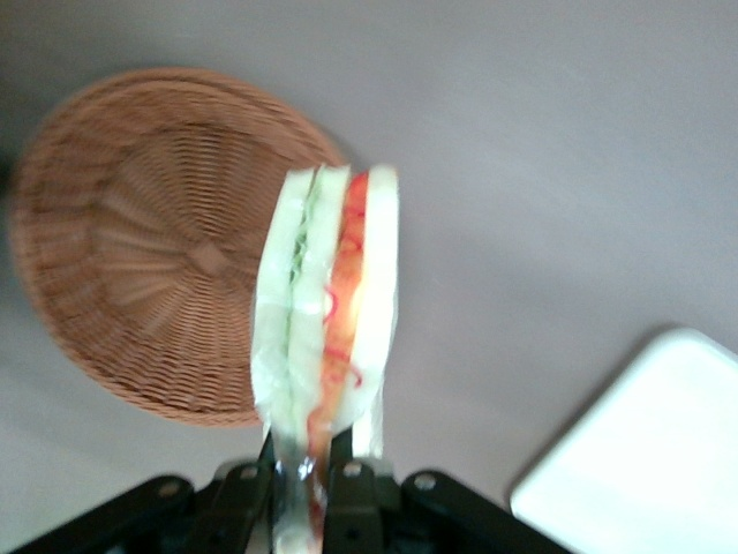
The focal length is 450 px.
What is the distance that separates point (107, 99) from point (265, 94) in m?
0.115

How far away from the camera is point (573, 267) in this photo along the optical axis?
394mm

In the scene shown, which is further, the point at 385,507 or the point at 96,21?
the point at 96,21

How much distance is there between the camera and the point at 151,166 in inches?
14.51

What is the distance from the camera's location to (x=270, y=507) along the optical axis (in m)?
0.118

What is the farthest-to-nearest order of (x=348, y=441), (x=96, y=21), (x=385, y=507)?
(x=96, y=21) > (x=348, y=441) > (x=385, y=507)

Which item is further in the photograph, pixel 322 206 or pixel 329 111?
pixel 329 111

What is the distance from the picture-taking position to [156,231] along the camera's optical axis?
38.7 cm

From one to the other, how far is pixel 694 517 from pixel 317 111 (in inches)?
21.96

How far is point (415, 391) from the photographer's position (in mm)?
437

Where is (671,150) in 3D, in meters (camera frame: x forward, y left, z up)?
(0.361, -0.244, 0.108)

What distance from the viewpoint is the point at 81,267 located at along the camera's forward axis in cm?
38.1

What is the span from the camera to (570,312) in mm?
407

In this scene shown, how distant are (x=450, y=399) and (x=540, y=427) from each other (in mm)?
96

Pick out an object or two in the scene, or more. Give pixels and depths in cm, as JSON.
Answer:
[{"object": "tray", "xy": [647, 461], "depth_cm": 45.3}, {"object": "sandwich", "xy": [329, 335], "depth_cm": 13.2}, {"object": "empty basket", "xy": [150, 242], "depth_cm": 38.9}]

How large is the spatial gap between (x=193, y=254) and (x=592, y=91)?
1.170 ft

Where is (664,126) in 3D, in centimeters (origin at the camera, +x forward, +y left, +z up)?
(35.6, -23.4, 12.6)

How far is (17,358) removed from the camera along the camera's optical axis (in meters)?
0.441
